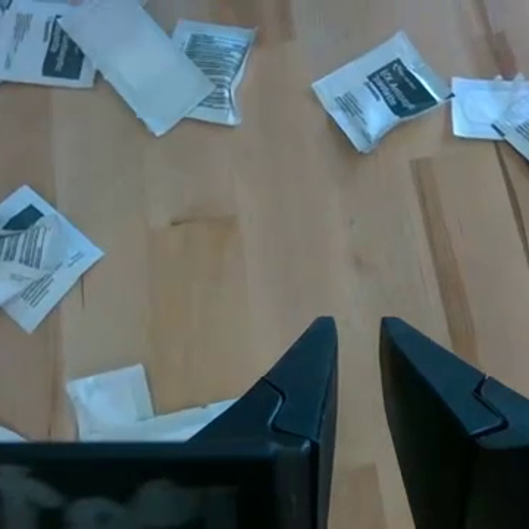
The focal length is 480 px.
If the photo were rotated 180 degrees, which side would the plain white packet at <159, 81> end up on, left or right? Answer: right
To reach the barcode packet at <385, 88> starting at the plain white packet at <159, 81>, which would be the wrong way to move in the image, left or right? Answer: left
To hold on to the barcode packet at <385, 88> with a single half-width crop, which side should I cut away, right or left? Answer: left
